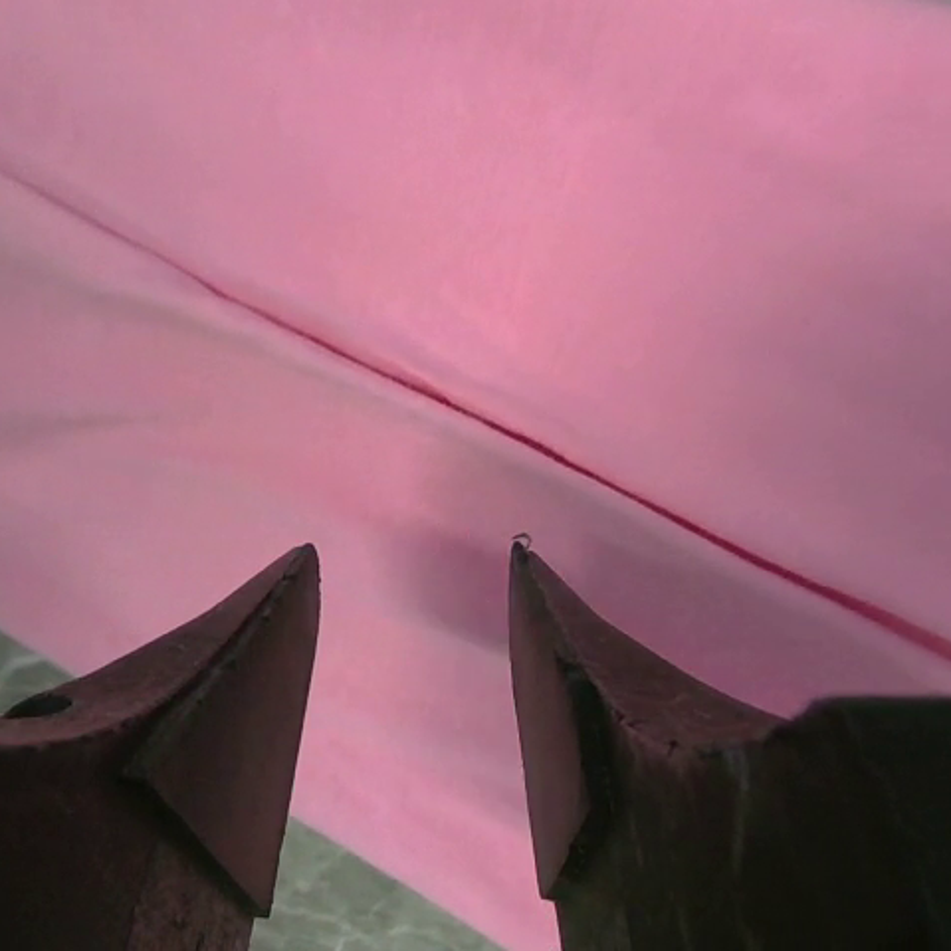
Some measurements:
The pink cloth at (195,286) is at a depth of 189 millimetres.
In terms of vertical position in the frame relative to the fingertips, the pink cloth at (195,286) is further up.
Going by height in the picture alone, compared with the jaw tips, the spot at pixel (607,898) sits lower.
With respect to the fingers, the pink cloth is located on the left.
